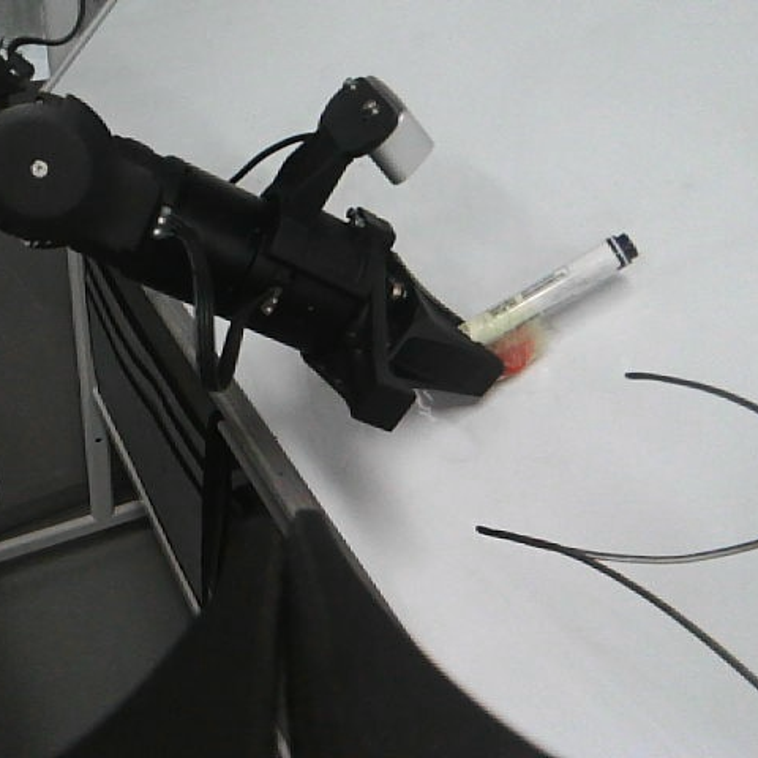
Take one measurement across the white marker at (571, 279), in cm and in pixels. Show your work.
Actual span ≈ 8.5 cm
Endpoints: (472, 338), (632, 244)
Span in pixels = √((632 - 472)² + (338 - 244)²) = 186 px
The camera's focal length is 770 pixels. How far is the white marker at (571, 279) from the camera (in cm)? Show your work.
Distance from the camera = focal length · actual span / span in pixels = 770 · 8.5 / 186 = 35.2 cm
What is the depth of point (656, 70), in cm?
39.8
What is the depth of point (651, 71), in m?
0.400
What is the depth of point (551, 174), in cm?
41.6
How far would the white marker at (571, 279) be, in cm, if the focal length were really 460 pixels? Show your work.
Distance from the camera = focal length · actual span / span in pixels = 460 · 8.5 / 186 = 21.0 cm
